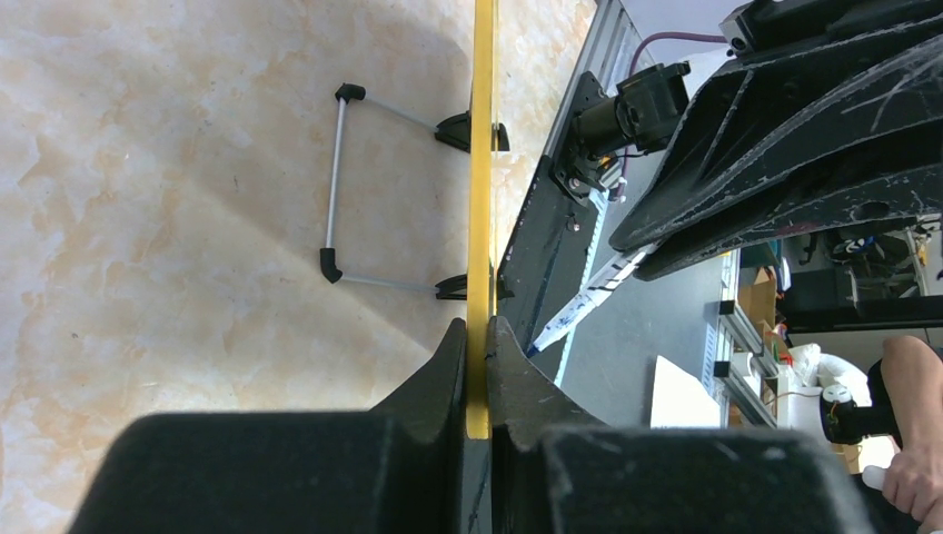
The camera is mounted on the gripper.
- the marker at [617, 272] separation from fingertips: 69 millimetres
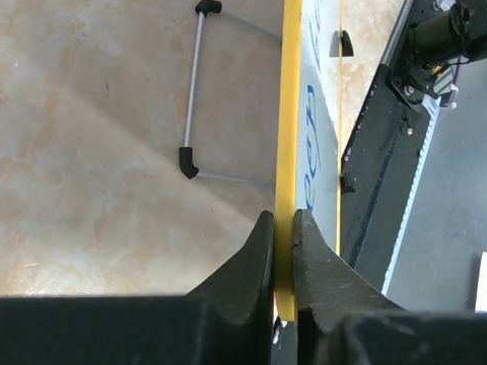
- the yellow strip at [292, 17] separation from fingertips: 71 millimetres
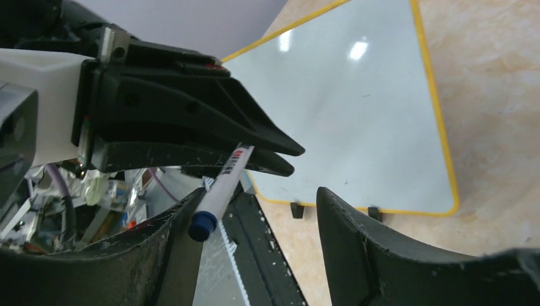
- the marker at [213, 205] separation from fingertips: 39 millimetres
